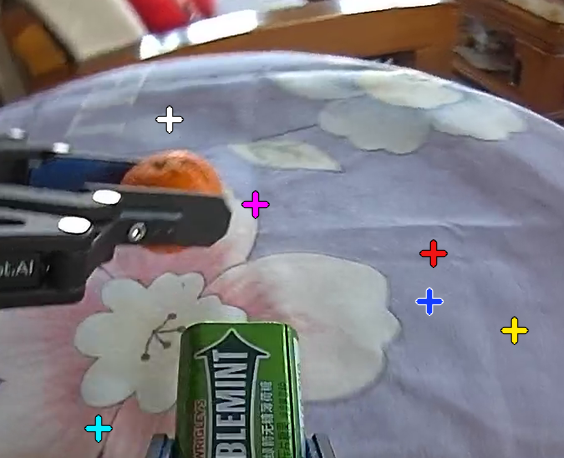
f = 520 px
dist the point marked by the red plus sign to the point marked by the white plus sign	178mm.
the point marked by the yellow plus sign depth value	173mm.
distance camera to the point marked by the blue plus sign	187mm.
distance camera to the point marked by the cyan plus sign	153mm.
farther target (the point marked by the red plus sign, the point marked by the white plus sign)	The point marked by the white plus sign.
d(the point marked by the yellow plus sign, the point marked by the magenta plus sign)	125mm.
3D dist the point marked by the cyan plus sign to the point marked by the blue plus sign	126mm.
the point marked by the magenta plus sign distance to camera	238mm.
